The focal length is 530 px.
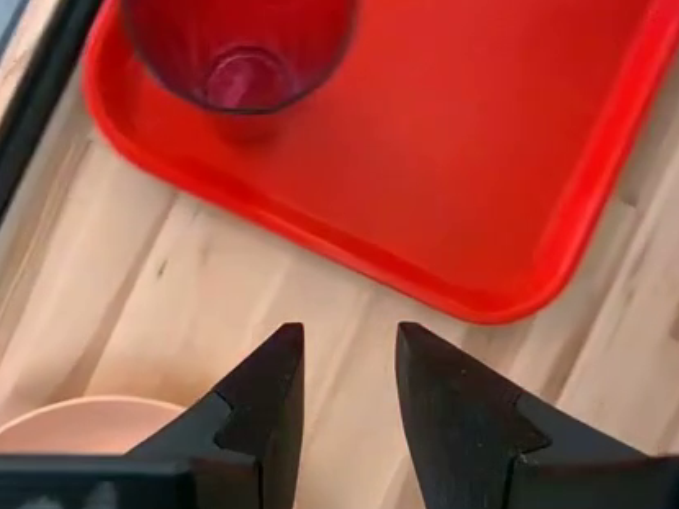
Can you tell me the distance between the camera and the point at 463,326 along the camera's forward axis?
385 millimetres

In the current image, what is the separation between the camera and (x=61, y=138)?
0.34 m

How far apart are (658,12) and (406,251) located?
25.1 centimetres

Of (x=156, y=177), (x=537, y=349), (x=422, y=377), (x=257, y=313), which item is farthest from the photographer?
(x=537, y=349)

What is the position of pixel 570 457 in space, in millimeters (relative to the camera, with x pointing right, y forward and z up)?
(25, 58, -22)

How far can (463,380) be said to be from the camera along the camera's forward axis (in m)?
0.08

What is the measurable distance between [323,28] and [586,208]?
0.24 meters

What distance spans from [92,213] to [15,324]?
3.54 inches

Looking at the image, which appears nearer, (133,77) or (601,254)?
(133,77)

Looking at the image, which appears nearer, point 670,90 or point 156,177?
point 156,177

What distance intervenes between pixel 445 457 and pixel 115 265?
1.036 ft

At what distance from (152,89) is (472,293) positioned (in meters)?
0.26

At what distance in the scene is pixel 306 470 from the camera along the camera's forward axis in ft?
1.22

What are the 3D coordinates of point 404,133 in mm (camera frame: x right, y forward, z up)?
(45, 374, 84)

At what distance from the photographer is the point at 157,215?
1.150 ft

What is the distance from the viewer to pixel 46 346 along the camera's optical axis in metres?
0.34

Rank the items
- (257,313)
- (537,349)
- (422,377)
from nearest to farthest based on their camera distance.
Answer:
(422,377) → (257,313) → (537,349)

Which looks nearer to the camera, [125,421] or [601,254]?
[125,421]

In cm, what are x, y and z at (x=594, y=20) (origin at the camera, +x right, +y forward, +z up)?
(18.4, 39.2, 16.9)

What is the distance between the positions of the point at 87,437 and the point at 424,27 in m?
0.36

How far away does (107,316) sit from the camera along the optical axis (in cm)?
34.7

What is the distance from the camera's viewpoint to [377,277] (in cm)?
35.4

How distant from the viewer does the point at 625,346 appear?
15.96 inches
